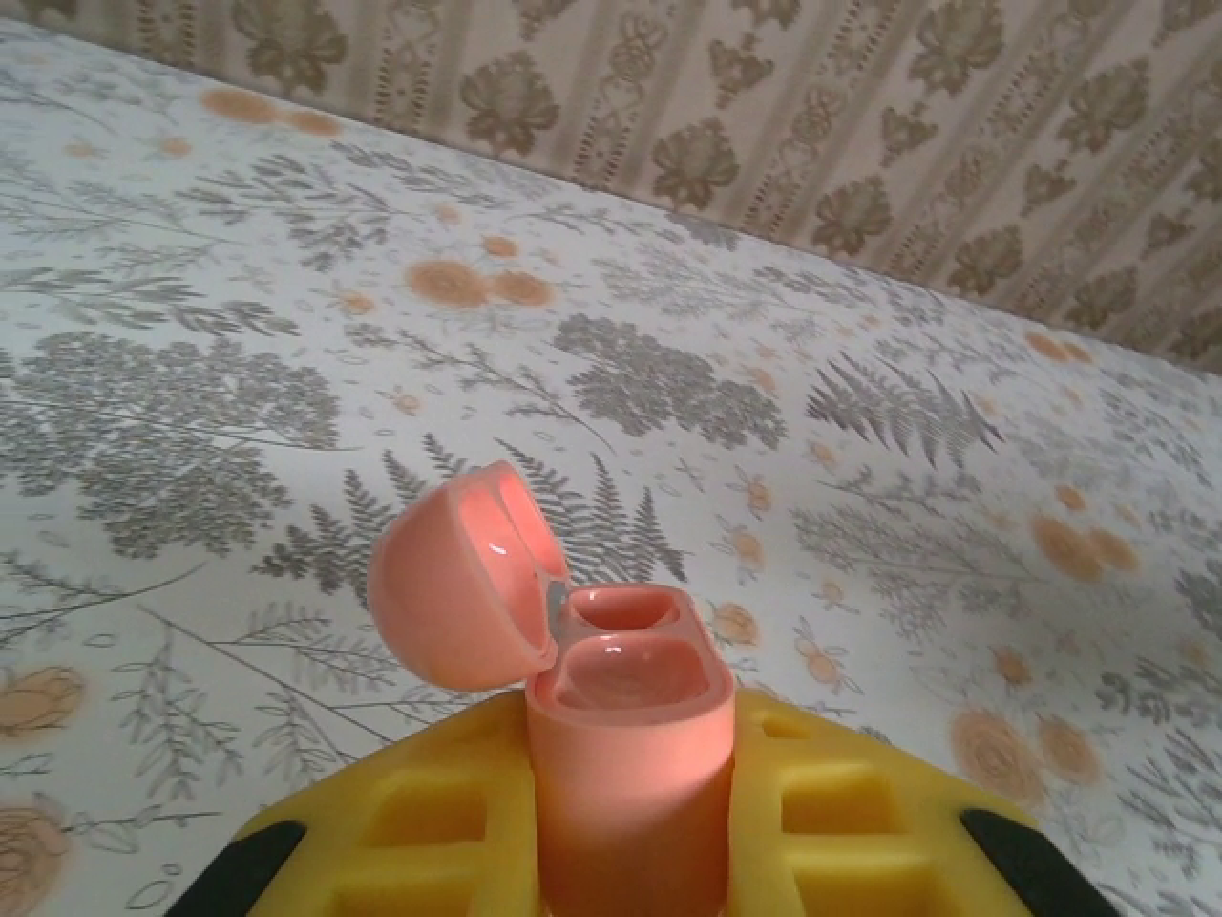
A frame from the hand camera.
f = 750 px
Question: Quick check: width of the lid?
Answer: 0.021m

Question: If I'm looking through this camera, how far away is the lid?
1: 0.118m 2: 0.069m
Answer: 2

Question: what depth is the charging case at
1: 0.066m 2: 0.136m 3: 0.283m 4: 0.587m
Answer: 1

